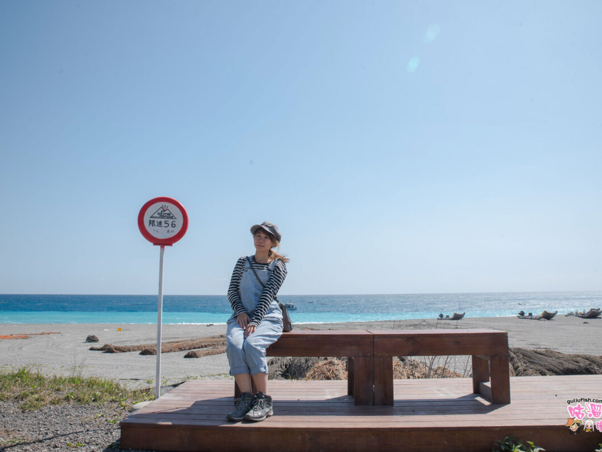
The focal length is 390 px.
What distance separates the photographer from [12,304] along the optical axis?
80196mm

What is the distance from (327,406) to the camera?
3524 mm

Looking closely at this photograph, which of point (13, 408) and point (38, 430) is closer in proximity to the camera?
point (38, 430)

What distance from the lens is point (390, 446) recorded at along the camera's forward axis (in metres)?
2.88

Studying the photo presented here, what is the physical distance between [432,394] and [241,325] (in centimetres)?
206

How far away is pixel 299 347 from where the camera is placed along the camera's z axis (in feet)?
11.5

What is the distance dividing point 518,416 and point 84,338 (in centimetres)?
1848

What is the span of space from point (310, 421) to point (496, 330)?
1925mm

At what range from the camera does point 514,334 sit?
1733 cm

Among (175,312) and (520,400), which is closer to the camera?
(520,400)

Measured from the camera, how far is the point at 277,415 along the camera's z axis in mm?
3230

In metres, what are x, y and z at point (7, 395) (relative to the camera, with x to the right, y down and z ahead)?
(-3.60, 2.09, 4.86)

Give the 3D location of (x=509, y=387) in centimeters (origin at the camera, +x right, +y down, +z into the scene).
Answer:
(198, 154, 365)

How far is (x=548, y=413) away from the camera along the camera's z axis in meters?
3.14

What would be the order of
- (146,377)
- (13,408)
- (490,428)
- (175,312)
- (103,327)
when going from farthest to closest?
(175,312)
(103,327)
(146,377)
(13,408)
(490,428)

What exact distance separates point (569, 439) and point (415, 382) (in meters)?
1.73

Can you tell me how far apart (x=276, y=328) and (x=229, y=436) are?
0.94 m

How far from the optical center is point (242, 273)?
150 inches

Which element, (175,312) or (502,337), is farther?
(175,312)

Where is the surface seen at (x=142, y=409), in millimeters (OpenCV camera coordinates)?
(-1379, 1600, 3419)

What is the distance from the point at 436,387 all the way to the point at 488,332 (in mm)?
1067

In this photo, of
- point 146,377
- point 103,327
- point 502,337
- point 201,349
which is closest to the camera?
point 502,337

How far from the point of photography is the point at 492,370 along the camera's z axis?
3486mm
